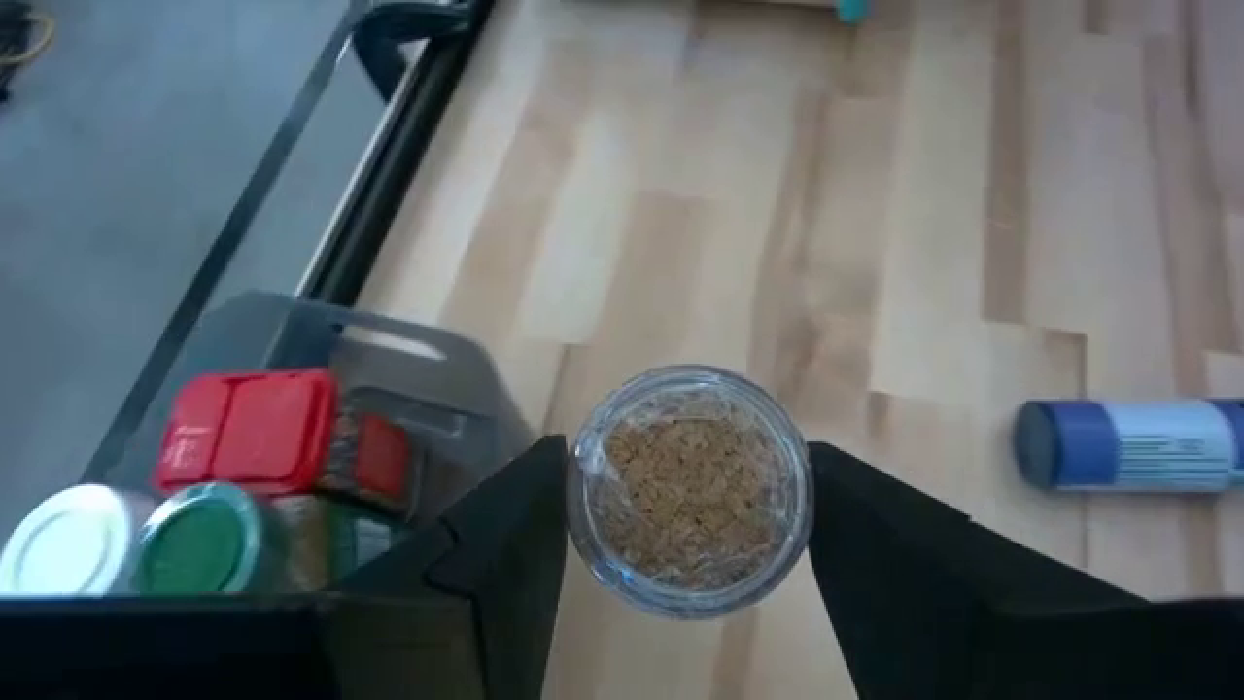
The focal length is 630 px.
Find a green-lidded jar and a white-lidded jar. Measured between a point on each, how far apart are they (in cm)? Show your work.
Green-lidded jar: pixel (214, 537), depth ≈ 18.5 cm
White-lidded jar: pixel (70, 547), depth ≈ 18.9 cm
Gap across the image ≈ 4.7 cm
Depth gap = 18.9 - 18.5 = 0.4 cm
Straight-line distance = sqrt(gap across the image^2 + depth gap^2) = sqrt(4.7^2 + 0.4^2) = 4.7 cm
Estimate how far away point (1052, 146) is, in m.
0.317
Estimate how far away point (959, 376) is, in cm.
27.9
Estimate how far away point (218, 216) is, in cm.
160.0
